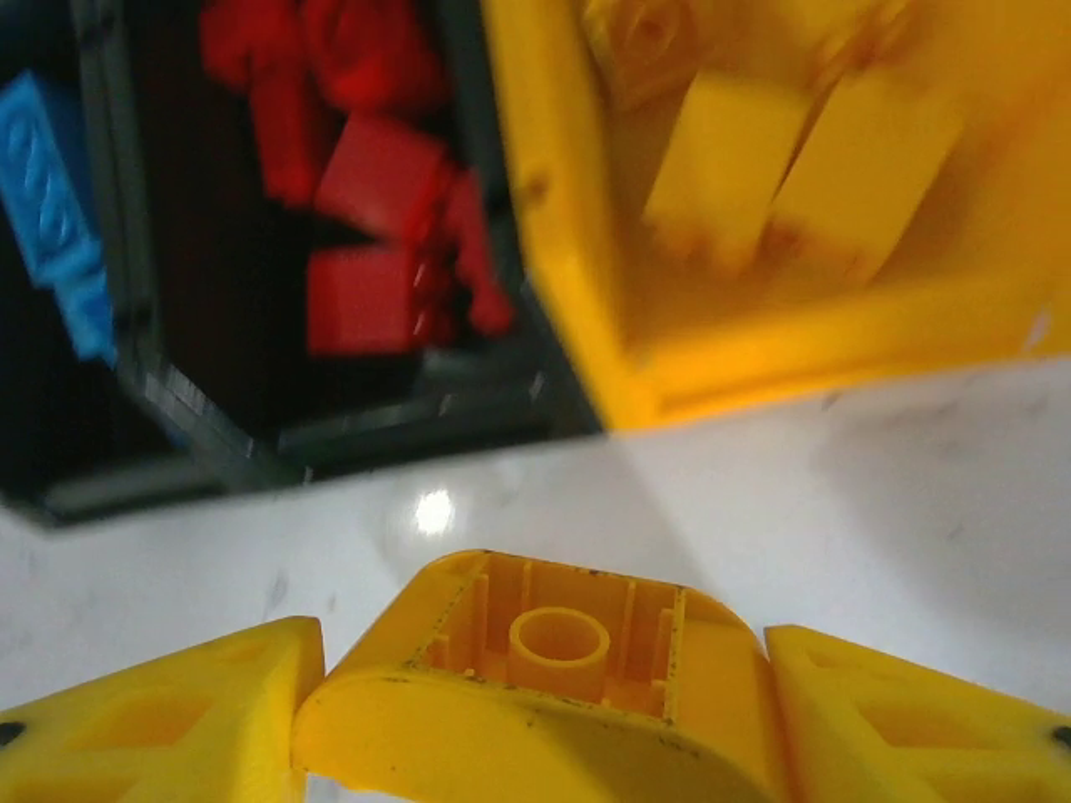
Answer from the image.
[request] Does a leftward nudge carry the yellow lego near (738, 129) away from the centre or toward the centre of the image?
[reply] toward the centre
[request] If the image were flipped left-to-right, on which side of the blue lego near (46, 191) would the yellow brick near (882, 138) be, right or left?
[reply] left
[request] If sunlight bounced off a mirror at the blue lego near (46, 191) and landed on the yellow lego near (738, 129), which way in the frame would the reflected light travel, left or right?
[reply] right
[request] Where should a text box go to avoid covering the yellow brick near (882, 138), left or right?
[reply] left
